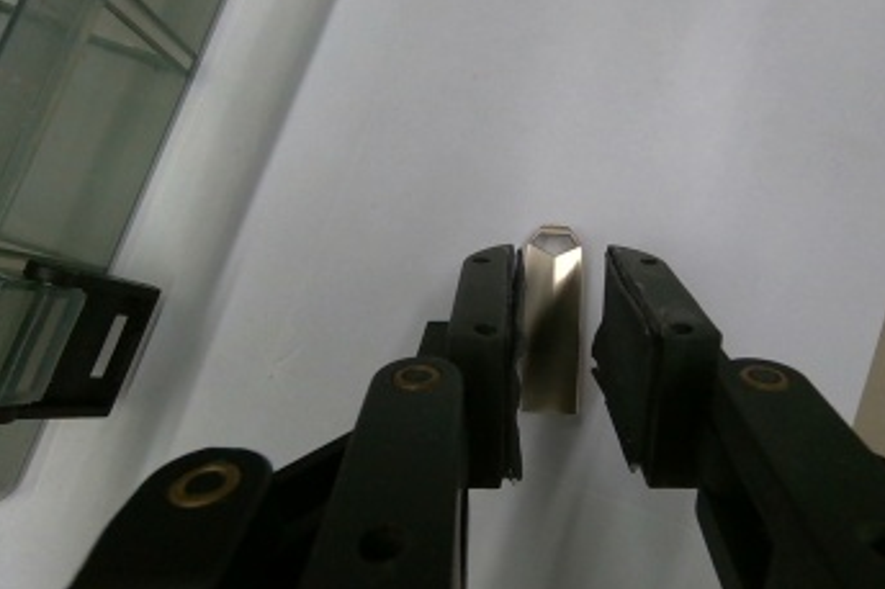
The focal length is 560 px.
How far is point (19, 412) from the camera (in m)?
0.092
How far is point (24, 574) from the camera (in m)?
0.111
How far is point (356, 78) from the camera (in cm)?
12.2
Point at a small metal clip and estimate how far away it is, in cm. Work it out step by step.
Pixel: (554, 250)
Edge pixels: (549, 410), (553, 227)
Apparent size = sqrt((553 - 549)^2 + (410 - 227)^2) = 183 px
Actual size ≈ 3.7 cm
Distance = focal length * actual size / apparent size = 560 * 3.7 / 183 = 11.3 cm
